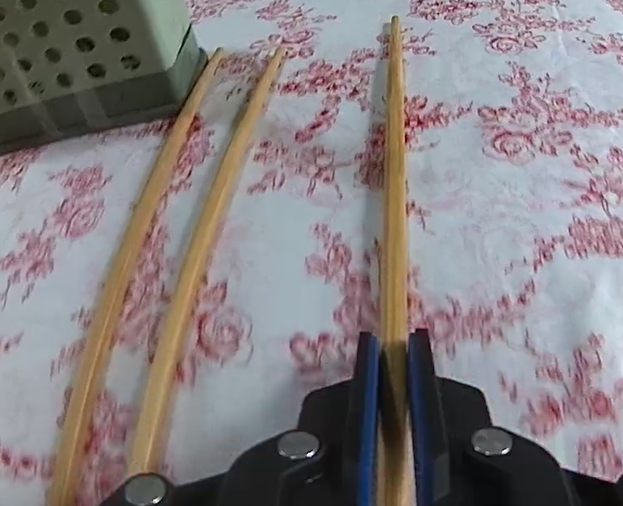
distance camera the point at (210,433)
12.6 centimetres
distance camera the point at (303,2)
27.0 centimetres
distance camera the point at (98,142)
21.5 centimetres
